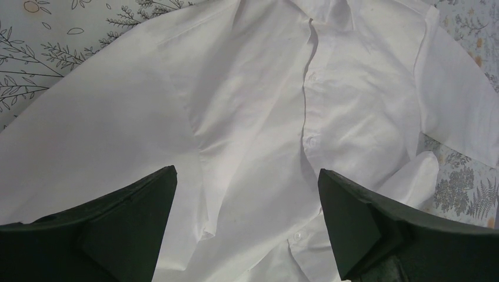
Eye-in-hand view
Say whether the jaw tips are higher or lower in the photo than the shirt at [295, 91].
lower

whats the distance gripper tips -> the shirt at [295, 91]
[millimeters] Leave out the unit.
181

